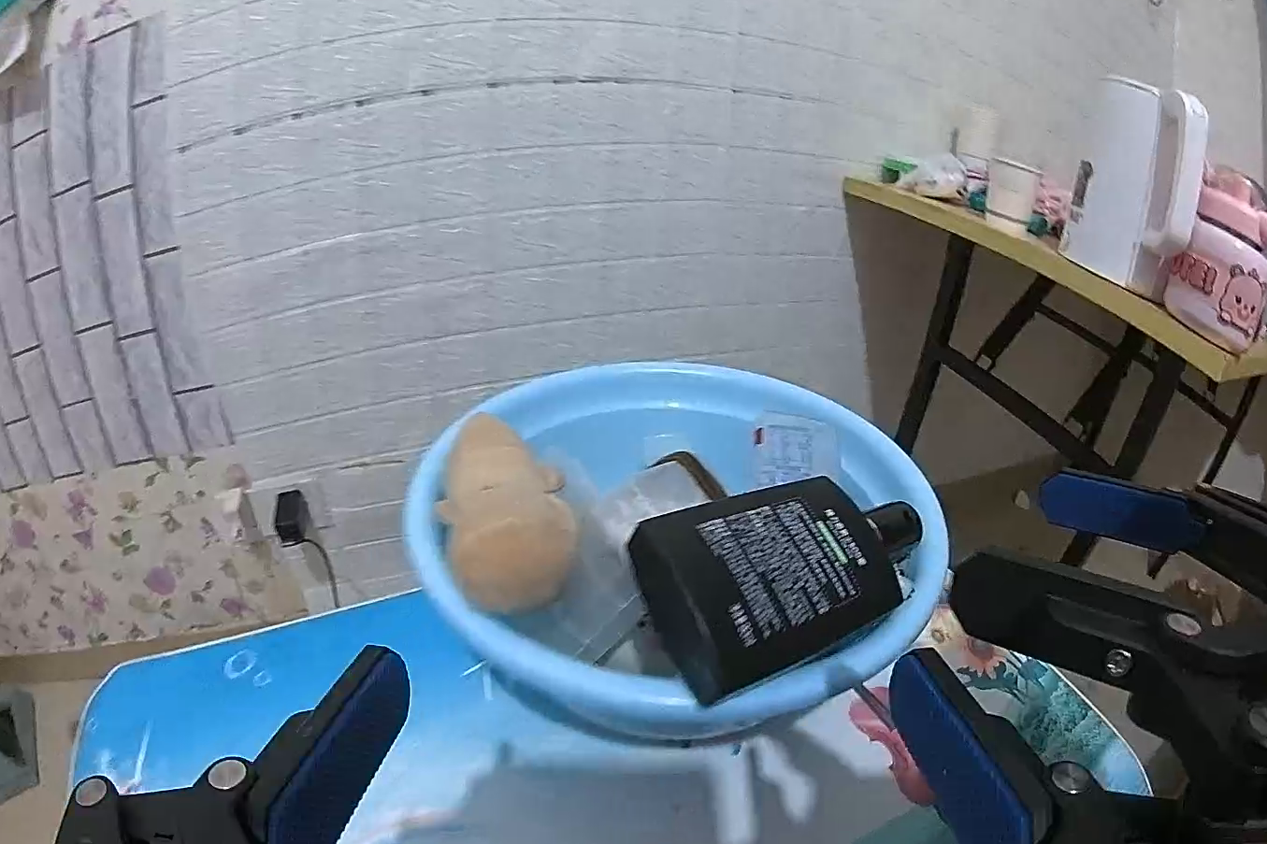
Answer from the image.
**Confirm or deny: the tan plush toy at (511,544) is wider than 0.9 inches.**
yes

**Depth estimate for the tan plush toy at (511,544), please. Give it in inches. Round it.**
7 inches

